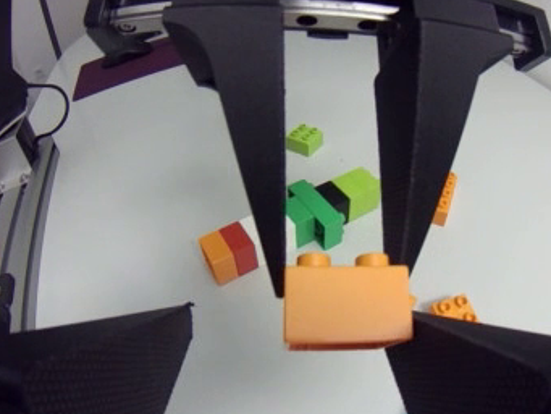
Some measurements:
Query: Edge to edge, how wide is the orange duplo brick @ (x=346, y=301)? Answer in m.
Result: 0.020m.
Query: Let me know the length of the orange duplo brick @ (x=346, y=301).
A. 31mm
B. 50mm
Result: A
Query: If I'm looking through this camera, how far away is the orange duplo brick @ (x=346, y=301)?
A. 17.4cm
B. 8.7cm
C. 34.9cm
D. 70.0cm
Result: B
